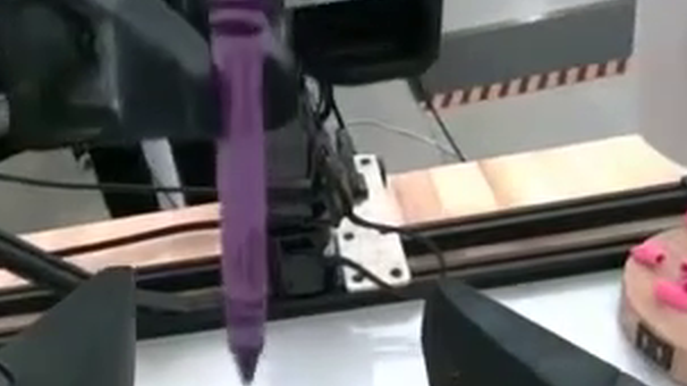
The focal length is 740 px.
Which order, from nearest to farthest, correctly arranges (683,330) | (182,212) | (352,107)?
(683,330) < (182,212) < (352,107)

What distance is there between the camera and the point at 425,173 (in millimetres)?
752

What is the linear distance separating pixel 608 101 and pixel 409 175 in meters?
1.909

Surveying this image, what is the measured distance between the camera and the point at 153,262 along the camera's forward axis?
651 millimetres

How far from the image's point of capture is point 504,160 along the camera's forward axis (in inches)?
29.58

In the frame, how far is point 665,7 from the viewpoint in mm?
397

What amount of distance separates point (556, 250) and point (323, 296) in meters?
0.188

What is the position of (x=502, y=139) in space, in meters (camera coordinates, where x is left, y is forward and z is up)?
(-0.470, 2.357, 0.163)

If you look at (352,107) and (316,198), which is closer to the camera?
(316,198)

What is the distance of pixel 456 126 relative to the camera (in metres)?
2.444

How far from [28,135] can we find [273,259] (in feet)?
1.357

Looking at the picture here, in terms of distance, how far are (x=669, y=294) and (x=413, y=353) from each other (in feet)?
0.572

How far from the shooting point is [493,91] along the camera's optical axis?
8.513ft

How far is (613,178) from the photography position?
698 mm

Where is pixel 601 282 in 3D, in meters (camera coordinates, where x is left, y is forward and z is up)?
(-0.192, 0.601, -0.068)

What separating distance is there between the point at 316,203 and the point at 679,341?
0.833ft

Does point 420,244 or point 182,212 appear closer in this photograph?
point 420,244

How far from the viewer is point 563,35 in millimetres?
2826

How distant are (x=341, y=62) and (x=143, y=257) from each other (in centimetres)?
45.2

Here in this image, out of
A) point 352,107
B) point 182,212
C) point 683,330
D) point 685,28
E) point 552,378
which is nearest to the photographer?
point 552,378

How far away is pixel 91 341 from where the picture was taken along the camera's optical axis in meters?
0.077

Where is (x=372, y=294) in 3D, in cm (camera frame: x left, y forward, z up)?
(-2.1, 59.8, -8.0)

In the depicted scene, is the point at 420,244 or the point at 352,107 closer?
the point at 420,244
